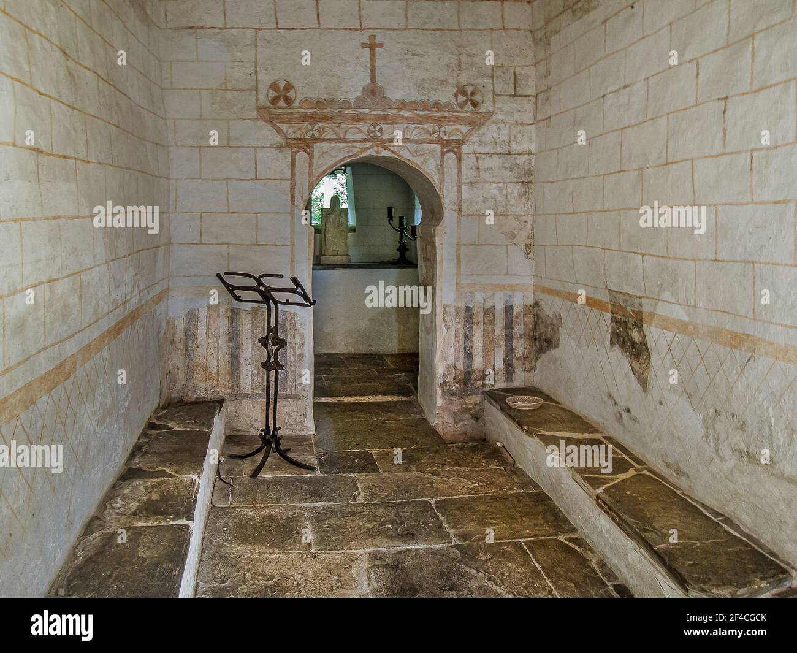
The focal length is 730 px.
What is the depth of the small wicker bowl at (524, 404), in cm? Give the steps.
Edges: (505, 401), (544, 401)
Physical size ~ 29.1 cm
Size in pixels = 544 - 505 = 39 px
Depth = focal length * physical size / size in pixels = 730 * 29.1 / 39 = 544.7 cm
